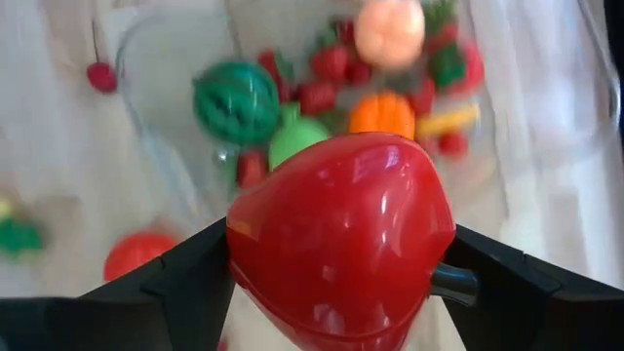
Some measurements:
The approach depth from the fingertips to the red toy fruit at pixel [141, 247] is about 9.6 cm.
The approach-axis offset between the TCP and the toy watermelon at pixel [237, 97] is 11.2 cm.
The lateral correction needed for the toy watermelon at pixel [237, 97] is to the left.
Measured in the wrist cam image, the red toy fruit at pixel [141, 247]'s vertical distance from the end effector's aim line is 7.2 cm down.
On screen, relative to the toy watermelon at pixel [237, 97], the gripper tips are lower.
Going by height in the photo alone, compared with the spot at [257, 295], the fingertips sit higher.
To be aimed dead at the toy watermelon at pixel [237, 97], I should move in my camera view up.
